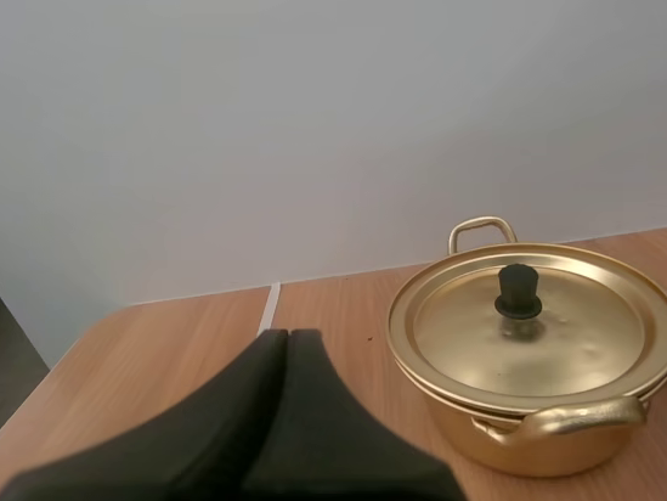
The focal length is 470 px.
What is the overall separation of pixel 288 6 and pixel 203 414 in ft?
1.333

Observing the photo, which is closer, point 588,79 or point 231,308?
point 588,79

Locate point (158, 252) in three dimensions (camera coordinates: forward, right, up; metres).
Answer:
(0.535, -0.196, -0.002)

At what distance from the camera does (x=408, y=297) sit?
0.338 m

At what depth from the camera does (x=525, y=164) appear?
45.9cm

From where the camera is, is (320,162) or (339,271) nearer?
(320,162)

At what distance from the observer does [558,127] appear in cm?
44.0

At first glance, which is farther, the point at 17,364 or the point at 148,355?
the point at 17,364

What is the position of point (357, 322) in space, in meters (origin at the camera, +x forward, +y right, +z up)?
(0.446, 0.023, -0.068)

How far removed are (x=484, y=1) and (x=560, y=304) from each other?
266 millimetres

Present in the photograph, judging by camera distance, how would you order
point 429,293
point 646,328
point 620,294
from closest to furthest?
point 646,328 → point 620,294 → point 429,293

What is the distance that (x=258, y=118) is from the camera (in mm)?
454

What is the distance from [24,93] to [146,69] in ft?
0.413

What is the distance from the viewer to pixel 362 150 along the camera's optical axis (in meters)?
0.463

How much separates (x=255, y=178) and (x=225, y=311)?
148mm

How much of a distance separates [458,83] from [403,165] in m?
0.092

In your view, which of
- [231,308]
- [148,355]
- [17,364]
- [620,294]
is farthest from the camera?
[17,364]

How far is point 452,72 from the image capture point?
0.422 metres

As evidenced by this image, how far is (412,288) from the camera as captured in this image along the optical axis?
1.142 feet

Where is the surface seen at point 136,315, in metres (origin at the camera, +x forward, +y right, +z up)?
(0.549, -0.226, -0.075)

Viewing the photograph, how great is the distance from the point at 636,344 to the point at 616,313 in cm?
3.0

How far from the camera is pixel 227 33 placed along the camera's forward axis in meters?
0.419

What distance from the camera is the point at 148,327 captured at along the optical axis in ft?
1.705
